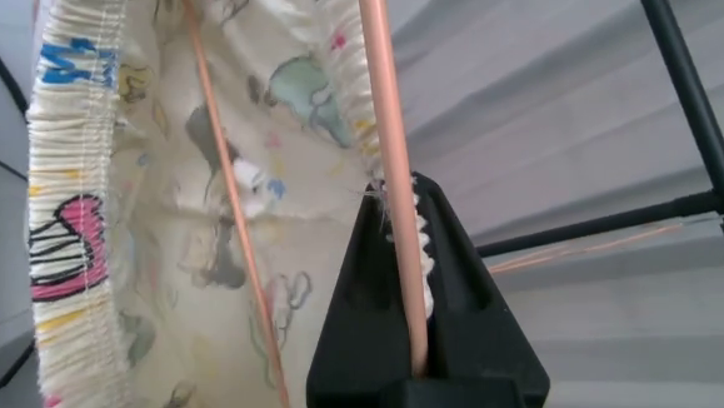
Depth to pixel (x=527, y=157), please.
About 133.7 cm.
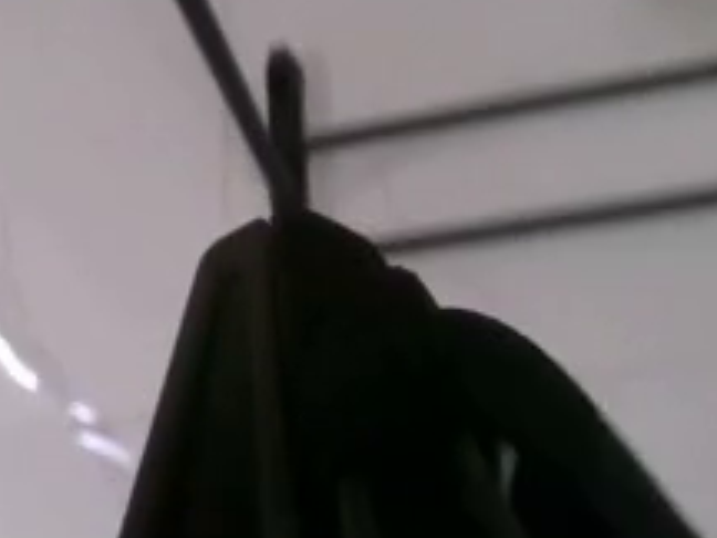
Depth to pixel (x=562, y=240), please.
About 108.1 cm.
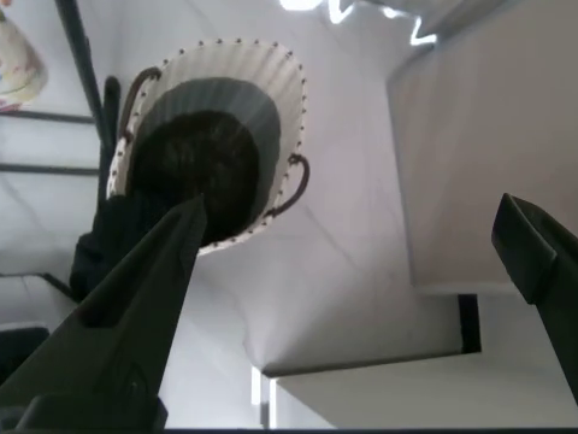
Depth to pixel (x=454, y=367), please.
About 115.8 cm.
